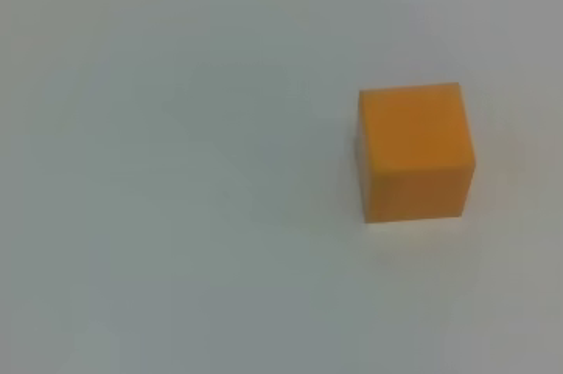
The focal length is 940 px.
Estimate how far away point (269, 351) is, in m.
0.37
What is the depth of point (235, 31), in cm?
45.5
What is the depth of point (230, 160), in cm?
41.8
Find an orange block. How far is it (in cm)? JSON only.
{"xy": [416, 154], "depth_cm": 36.2}
